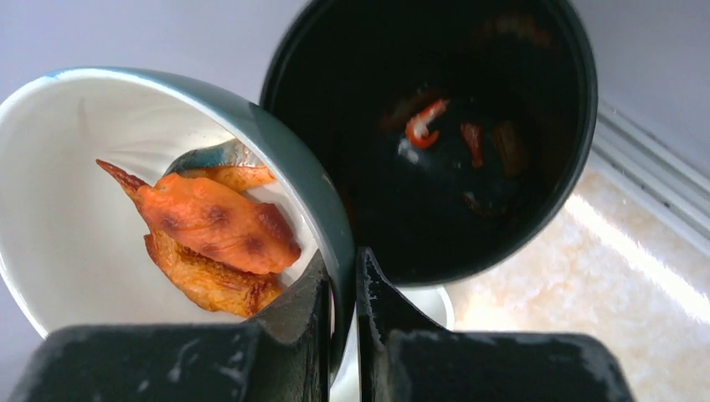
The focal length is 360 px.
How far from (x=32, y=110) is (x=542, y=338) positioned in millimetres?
168

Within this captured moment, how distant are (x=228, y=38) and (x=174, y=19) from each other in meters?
0.071

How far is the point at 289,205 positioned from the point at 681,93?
17.92 inches

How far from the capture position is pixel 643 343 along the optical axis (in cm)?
40.1

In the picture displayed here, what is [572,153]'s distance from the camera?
8.18 inches

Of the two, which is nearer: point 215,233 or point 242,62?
point 215,233

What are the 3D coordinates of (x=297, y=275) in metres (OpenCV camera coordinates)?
(-0.030, 0.037, 0.185)

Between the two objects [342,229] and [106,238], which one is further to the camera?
[106,238]

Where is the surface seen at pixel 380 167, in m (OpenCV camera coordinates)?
(0.031, -0.045, 0.451)

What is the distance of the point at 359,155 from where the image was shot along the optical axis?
0.421 m

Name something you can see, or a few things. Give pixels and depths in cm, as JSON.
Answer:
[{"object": "white bowl", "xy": [67, 218], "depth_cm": 16.7}]

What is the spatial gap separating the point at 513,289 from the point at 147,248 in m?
0.420

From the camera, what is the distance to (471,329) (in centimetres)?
47.9

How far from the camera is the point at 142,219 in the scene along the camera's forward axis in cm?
18.7

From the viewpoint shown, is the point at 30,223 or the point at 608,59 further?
the point at 608,59

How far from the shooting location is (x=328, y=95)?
0.354m

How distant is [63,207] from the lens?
16.5cm

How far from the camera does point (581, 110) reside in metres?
0.205
